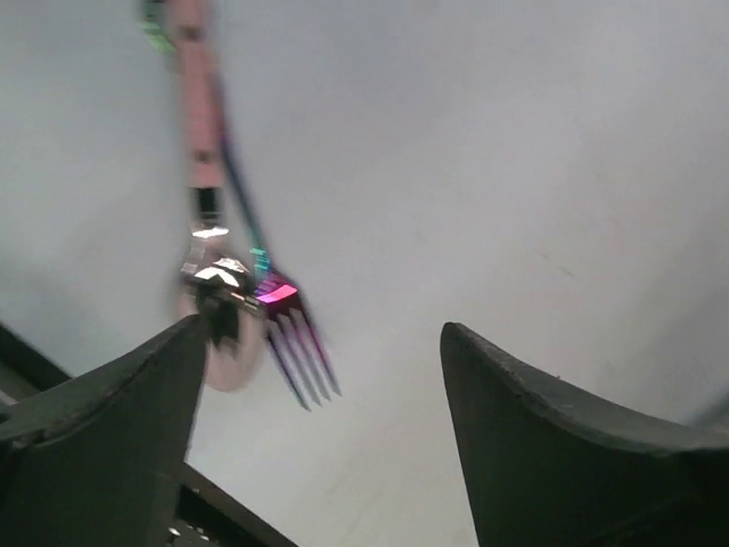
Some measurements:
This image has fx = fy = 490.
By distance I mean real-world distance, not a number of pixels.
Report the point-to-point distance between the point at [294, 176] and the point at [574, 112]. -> 17.0 cm.
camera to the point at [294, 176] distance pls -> 22.5 cm.
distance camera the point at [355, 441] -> 30.9 cm.
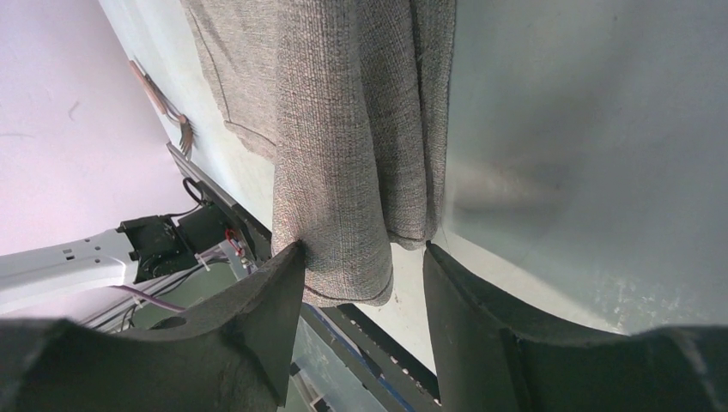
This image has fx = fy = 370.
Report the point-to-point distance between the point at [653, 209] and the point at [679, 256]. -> 1.3 cm.
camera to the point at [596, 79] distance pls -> 8.4 cm.
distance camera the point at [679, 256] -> 8.8 cm.
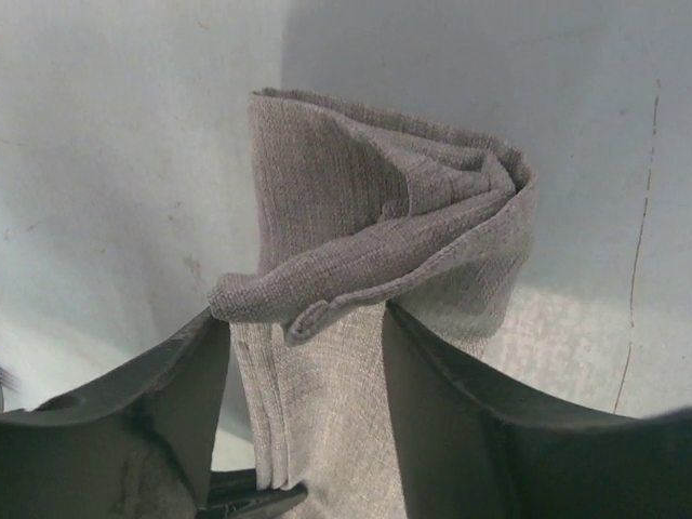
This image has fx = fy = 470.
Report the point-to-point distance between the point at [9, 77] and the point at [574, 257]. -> 24.9 cm.
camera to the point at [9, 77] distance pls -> 20.6 cm.
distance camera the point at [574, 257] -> 13.8 cm.
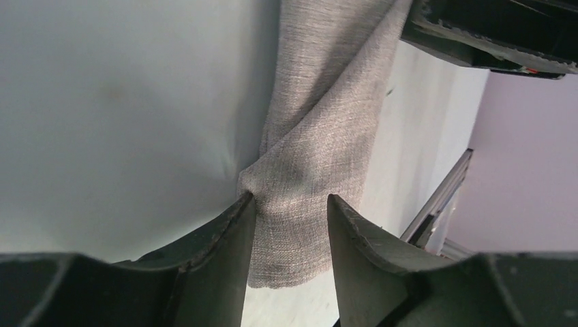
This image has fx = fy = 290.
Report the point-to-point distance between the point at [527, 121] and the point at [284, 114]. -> 58.6 cm.
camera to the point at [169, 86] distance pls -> 10.3 cm.
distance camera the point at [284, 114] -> 13.8 cm.
